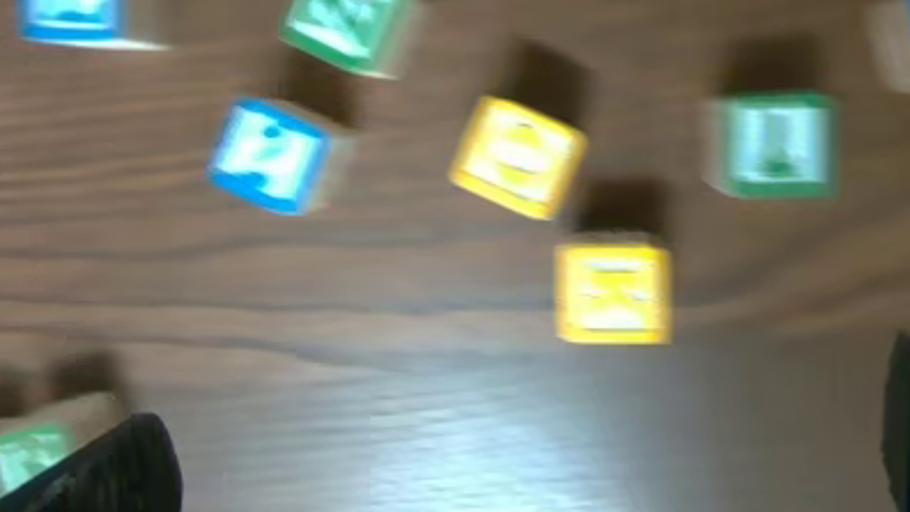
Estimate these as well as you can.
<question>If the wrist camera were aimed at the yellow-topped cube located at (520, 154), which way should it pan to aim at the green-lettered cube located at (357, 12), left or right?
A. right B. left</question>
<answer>B. left</answer>
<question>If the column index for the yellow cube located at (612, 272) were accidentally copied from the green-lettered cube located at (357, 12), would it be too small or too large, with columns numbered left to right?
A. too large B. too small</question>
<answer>B. too small</answer>
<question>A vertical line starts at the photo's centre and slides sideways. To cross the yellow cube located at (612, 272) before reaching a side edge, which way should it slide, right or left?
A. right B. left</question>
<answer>A. right</answer>
